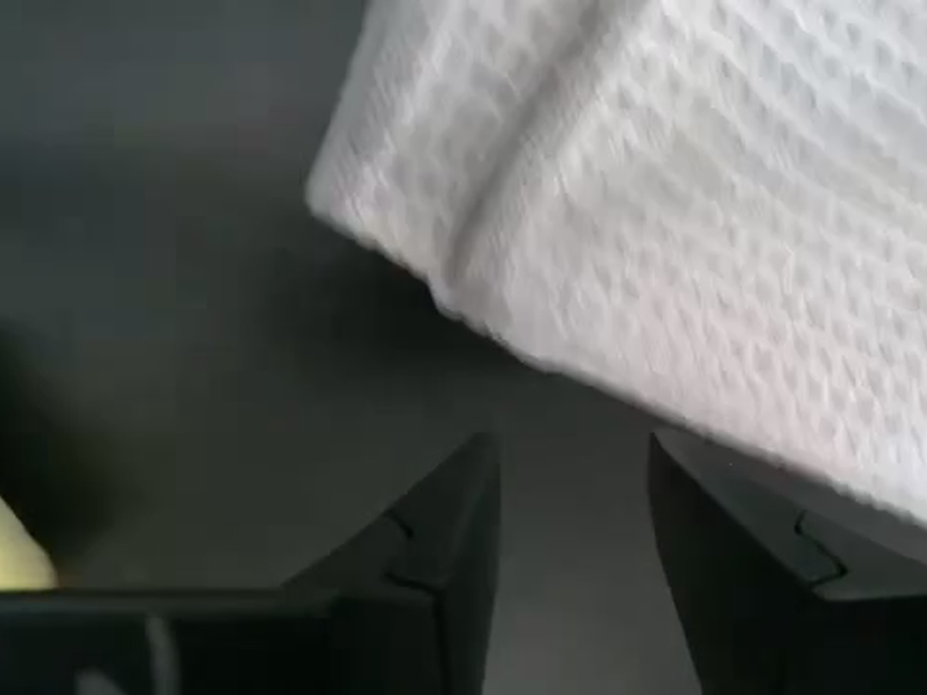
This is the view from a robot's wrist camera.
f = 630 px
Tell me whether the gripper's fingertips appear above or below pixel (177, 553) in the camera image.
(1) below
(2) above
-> (2) above
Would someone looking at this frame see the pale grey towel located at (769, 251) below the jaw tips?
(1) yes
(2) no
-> (2) no
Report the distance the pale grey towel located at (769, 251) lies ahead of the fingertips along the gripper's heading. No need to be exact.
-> 5 centimetres
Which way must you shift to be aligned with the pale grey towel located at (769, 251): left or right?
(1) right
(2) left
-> (1) right
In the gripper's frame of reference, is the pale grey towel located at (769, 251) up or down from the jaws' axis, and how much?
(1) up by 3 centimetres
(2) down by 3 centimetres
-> (1) up by 3 centimetres
